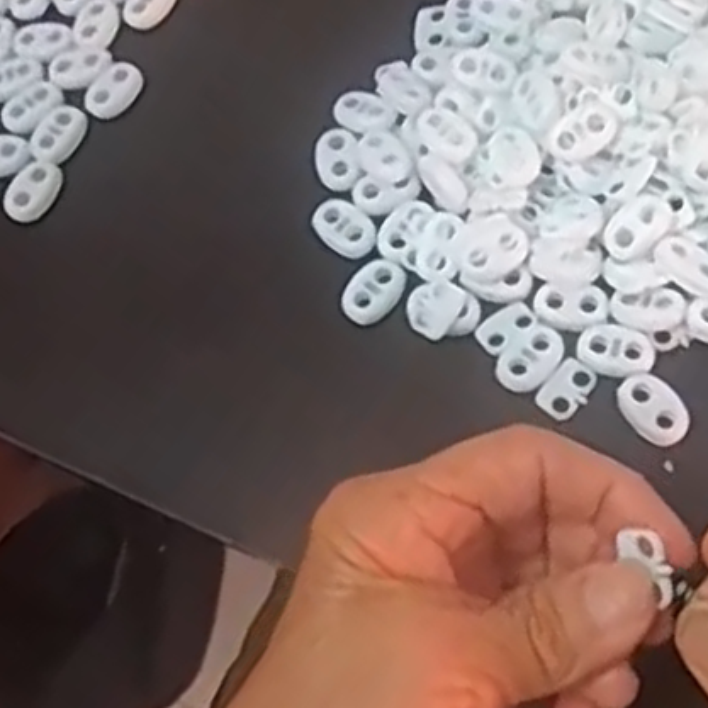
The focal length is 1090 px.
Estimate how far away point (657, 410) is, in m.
0.313
